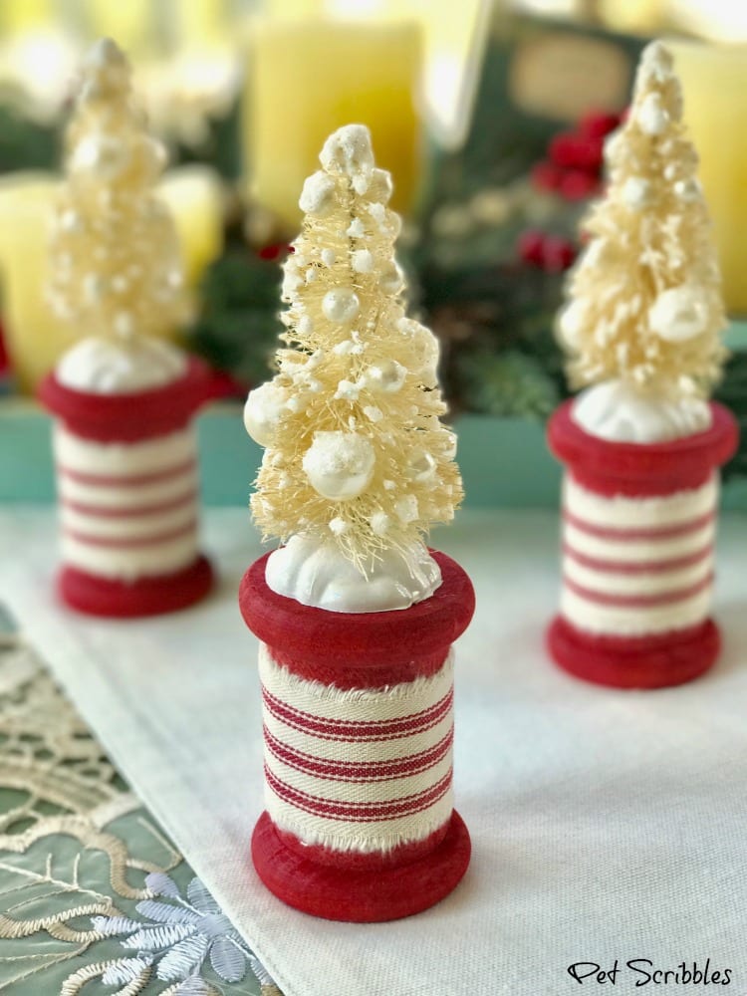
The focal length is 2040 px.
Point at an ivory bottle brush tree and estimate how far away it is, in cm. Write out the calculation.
Pixel: (353, 573)
Edge pixels: (347, 130), (365, 919)
Span in the image = sqrt((365 - 347)^2 + (919 - 130)^2) = 789 px
Physical span: about 14.2 cm
Distance from the camera = focal length * physical span / span in the image = 2040 * 14.2 / 789 = 36.7 cm
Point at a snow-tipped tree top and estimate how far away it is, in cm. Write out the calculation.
Pixel: (353, 379)
Edge pixels: (341, 128), (365, 571)
Span in the image = sqrt((365 - 341)^2 + (571 - 128)^2) = 444 px
Physical span: about 7.9 cm
Distance from the camera = focal length * physical span / span in the image = 2040 * 7.9 / 444 = 36.3 cm
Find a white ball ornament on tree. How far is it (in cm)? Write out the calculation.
Pixel: (340, 464)
Edge pixels: (303, 467), (374, 461)
Span in the image = sqrt((374 - 303)^2 + (467 - 461)^2) = 71 px
Physical span: about 1.3 cm
Distance from the camera = focal length * physical span / span in the image = 2040 * 1.3 / 71 = 37.4 cm
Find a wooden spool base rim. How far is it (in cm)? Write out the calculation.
Pixel: (360, 882)
Edge pixels: (260, 876), (459, 878)
Span in the image = sqrt((459 - 260)^2 + (878 - 876)^2) = 199 px
Physical span: about 3.7 cm
Distance from the camera = focal length * physical span / span in the image = 2040 * 3.7 / 199 = 37.9 cm
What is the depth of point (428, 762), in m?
0.375
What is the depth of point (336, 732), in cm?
36.9
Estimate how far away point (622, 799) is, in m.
0.408
